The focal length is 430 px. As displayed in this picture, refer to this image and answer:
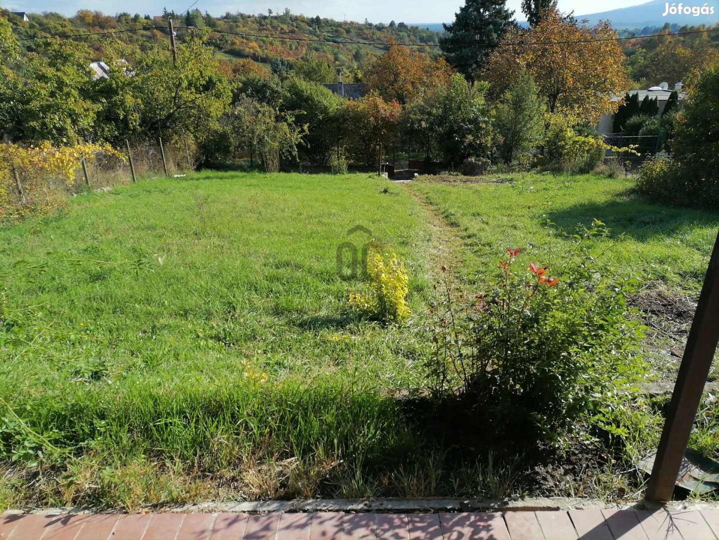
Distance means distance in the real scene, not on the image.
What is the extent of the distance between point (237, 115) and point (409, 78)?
1875 centimetres

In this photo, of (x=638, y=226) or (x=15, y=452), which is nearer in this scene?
(x=15, y=452)

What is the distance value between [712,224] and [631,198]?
9.18 ft

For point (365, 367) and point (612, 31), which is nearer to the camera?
point (365, 367)

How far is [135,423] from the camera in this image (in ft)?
8.05

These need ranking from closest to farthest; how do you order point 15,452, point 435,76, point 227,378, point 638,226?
point 15,452
point 227,378
point 638,226
point 435,76

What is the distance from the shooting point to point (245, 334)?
4.04 metres

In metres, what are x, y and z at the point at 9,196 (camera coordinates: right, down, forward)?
(-7.22, -1.52, 8.80)

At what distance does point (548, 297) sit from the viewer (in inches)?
89.4

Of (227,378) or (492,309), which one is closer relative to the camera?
(492,309)

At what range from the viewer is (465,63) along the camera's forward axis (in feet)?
106

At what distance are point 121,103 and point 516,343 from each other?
1687 centimetres

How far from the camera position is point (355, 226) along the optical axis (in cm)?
794

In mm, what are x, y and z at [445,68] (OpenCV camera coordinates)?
(6603, -15444, 32719)

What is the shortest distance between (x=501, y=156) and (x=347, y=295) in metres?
15.8

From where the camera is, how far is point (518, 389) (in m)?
2.40

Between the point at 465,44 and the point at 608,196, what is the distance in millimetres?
26470

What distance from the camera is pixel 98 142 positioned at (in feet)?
45.7

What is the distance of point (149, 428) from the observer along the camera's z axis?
2.46 meters

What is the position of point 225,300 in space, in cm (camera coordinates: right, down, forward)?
(-148, 34, 473)

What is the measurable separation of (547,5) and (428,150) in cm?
1582

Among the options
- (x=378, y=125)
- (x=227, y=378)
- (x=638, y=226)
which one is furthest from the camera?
(x=378, y=125)

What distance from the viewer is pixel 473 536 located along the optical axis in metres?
1.86
